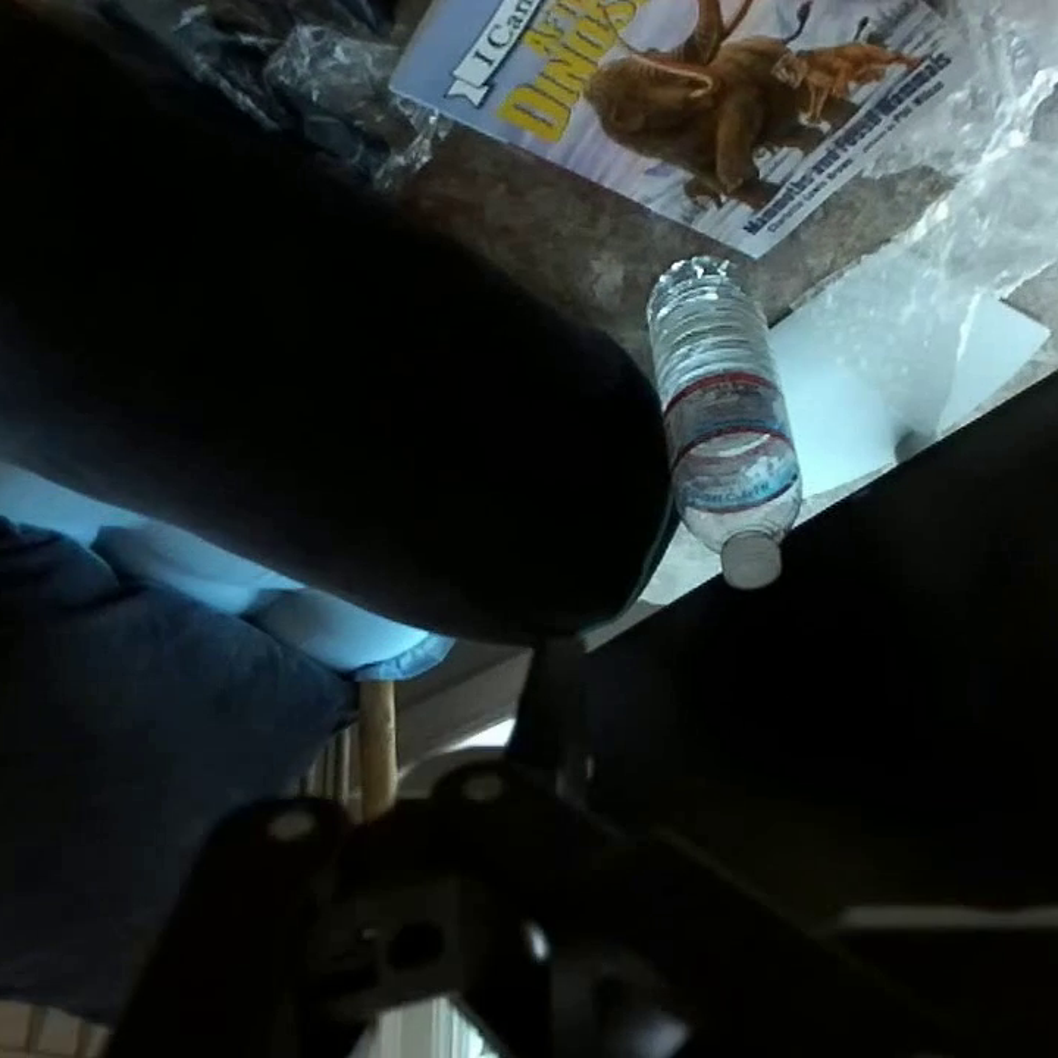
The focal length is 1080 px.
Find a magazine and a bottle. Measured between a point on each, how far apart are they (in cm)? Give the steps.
Magazine: at (714, 105), depth ≈ 50.3 cm
Bottle: at (714, 369), depth ≈ 55.2 cm
Offset across the image ≈ 11.6 cm
Depth offset = 55.2 - 50.3 = 4.9 cm
Distance = √(offset across the image² + depth offset²) = √(11.6² + 4.9²) = 12.6 cm
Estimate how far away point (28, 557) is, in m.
0.86
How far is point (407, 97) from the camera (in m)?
0.45
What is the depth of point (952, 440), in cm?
60.9
